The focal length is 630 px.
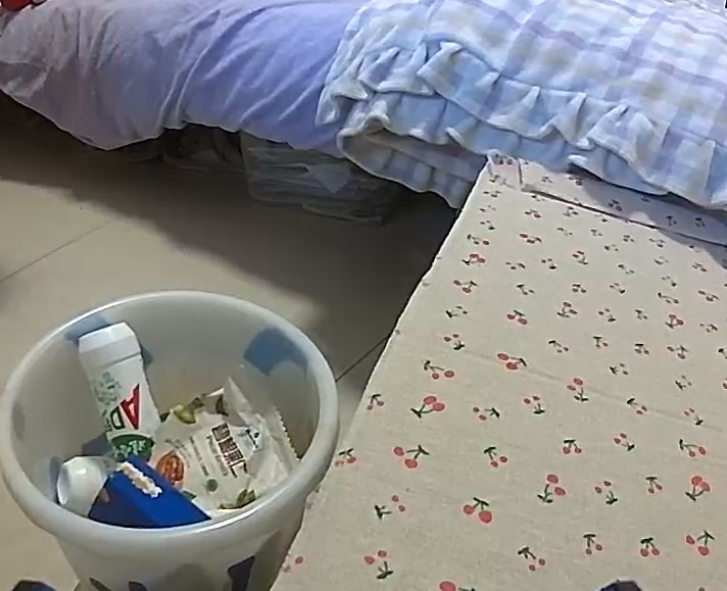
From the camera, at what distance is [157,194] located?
46.71 inches

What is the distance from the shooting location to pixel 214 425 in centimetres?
35.9

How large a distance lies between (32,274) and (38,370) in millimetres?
728

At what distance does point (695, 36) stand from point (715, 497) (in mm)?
493

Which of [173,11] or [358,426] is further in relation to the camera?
[173,11]

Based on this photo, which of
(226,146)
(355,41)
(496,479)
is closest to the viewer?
(496,479)

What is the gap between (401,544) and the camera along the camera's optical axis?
0.803 ft

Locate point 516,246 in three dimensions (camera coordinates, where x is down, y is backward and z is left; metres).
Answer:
(-0.039, -0.462, -0.114)

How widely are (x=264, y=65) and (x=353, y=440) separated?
673 mm

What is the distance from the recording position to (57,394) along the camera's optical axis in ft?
1.133

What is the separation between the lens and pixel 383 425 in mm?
301

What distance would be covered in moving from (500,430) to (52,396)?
0.259m

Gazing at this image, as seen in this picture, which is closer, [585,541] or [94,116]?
[585,541]

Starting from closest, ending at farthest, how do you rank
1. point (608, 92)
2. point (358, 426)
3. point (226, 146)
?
point (358, 426), point (608, 92), point (226, 146)

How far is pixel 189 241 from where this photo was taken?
103.9 centimetres

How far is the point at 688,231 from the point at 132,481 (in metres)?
0.499

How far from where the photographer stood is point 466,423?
1.009ft

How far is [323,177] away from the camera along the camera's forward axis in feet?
3.583

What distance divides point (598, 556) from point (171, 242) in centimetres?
92.3

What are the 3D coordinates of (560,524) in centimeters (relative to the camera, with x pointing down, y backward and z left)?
(9.9, -25.9, -9.0)

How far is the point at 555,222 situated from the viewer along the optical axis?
0.506 m

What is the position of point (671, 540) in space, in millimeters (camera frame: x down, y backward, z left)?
(108, -254, -148)

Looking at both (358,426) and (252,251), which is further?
(252,251)
